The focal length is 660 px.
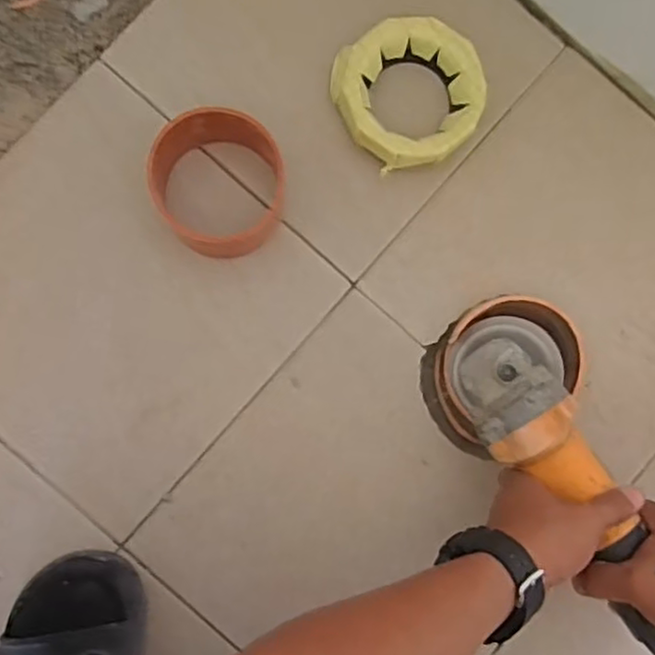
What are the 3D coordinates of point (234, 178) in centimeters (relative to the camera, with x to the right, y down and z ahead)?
(-8.0, -12.5, 58.1)

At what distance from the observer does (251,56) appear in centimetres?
60.8

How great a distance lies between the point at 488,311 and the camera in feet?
1.90

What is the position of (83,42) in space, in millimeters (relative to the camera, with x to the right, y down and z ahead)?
(-221, -254, 623)

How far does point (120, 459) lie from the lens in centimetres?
54.9

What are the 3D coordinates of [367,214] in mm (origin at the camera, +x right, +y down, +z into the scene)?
(35, -97, 599)

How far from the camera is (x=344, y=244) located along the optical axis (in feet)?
1.94

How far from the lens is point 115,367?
0.55m

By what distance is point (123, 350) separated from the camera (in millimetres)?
553

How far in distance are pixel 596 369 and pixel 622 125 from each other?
217 millimetres

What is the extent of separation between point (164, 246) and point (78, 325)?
96 mm

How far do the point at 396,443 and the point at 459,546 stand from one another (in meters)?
0.17

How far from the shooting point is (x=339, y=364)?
580mm

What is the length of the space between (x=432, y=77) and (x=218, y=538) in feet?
1.44

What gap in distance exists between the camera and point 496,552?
0.39 meters

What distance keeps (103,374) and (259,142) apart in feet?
0.75

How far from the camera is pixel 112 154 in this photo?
1.881 ft

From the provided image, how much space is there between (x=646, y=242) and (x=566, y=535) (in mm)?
296
